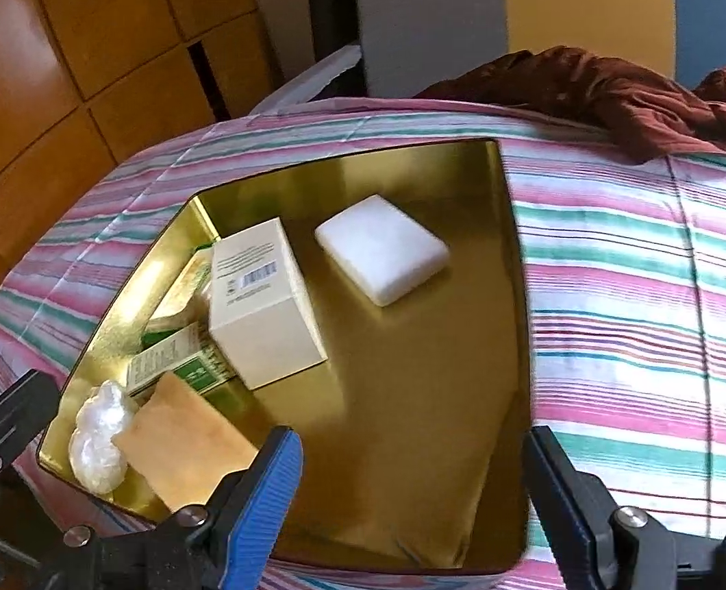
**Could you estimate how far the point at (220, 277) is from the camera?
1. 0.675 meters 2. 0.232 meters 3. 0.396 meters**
2. 0.232 meters

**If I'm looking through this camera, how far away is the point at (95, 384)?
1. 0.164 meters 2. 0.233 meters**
2. 0.233 meters

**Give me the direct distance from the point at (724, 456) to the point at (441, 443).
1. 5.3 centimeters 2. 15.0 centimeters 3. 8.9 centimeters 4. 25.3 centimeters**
2. 15.0 centimeters

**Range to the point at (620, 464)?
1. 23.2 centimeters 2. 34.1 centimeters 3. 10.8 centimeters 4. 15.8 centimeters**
4. 15.8 centimeters

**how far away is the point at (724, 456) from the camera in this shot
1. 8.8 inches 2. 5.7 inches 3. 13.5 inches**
2. 5.7 inches

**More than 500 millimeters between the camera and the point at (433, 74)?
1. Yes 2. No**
1. Yes

